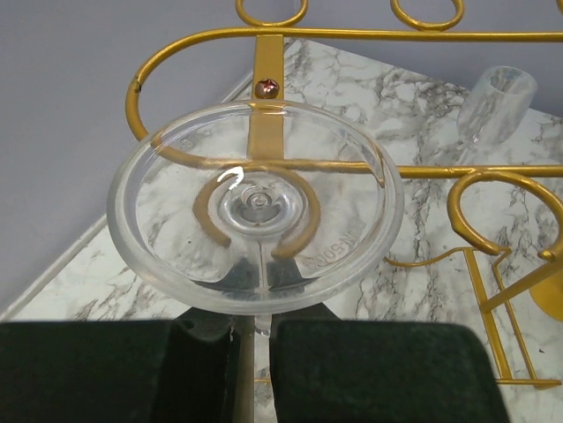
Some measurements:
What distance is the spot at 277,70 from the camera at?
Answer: 14.0 cm
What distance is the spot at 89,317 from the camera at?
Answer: 42.0 cm
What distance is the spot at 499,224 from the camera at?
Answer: 49.0 cm
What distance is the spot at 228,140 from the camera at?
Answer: 11.6 cm
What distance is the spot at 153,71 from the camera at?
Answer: 48.9 cm
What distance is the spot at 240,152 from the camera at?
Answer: 11.4 cm
